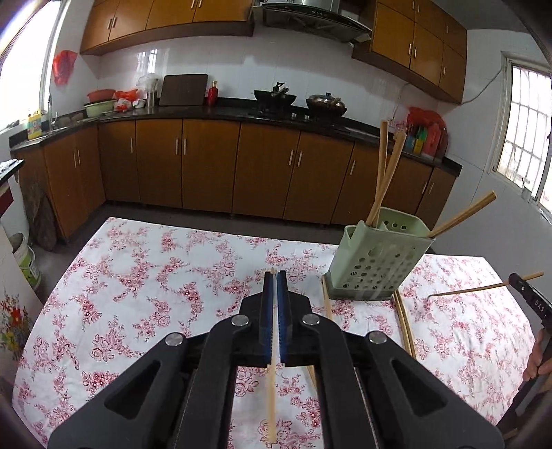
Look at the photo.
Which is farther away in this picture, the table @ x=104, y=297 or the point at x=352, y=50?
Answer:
The point at x=352, y=50.
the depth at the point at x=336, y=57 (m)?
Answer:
~1.36 meters.
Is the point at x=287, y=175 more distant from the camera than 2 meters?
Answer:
No.
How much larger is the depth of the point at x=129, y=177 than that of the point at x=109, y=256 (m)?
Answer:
~1.01 meters.
